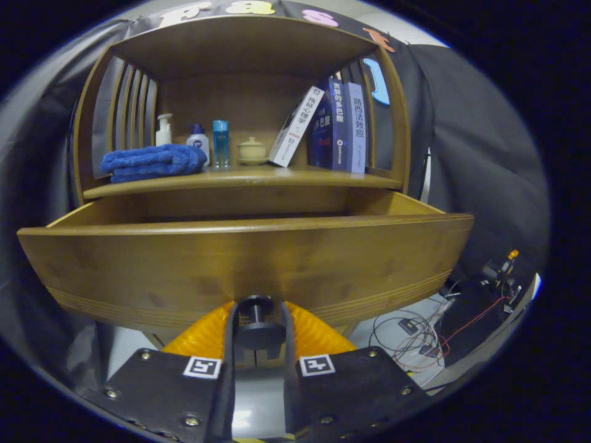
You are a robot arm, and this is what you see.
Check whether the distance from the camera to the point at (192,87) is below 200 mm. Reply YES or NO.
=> NO
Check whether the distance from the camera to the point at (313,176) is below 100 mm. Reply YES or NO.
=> NO
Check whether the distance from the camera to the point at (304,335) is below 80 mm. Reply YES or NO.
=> NO
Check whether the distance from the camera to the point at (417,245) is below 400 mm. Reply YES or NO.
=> YES
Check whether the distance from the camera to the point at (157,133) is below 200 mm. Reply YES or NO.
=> NO
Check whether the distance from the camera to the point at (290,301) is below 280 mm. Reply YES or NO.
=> YES
